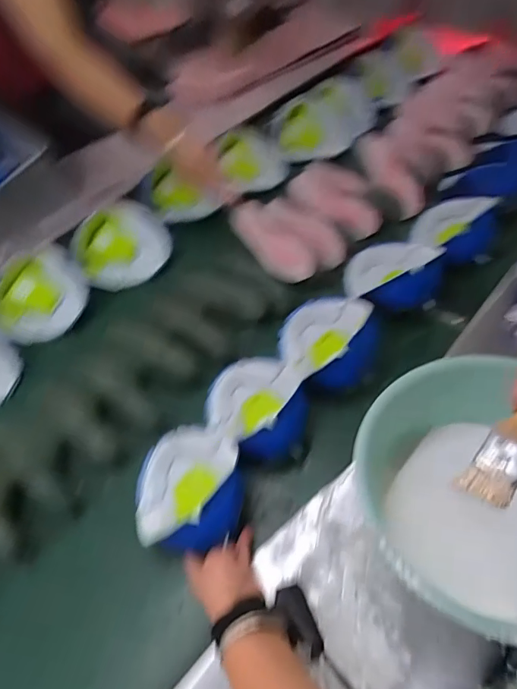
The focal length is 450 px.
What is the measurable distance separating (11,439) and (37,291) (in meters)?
0.315

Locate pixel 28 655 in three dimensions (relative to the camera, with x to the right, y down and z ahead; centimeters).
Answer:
(-28.8, 39.0, 55.3)

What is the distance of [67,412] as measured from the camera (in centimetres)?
67.9

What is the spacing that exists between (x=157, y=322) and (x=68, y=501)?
31.2cm

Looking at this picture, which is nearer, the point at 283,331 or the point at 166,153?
the point at 283,331

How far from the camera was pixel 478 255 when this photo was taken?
31.42 inches

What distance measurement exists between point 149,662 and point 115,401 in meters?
0.365

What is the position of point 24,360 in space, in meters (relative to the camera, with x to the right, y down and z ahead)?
(-0.396, 0.029, 0.793)

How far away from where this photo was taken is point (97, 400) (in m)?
0.684

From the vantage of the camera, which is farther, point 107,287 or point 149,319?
point 107,287

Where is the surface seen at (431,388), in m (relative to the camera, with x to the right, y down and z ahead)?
(0.220, 0.056, 0.561)

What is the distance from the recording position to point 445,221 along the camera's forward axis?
3.037 feet

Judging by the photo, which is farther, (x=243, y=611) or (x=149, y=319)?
(x=149, y=319)

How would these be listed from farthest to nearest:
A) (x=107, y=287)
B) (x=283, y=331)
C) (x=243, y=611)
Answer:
(x=107, y=287) > (x=283, y=331) > (x=243, y=611)

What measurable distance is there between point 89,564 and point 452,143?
1.092 meters

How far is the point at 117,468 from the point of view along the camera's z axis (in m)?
0.666

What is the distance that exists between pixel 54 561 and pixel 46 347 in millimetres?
358

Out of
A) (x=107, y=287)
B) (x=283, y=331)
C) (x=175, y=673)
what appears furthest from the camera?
(x=107, y=287)

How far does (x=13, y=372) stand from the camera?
77.3cm

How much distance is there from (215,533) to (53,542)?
0.806ft

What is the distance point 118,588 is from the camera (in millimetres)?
629

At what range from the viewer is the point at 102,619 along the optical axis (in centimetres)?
60.4

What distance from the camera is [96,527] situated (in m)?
0.643
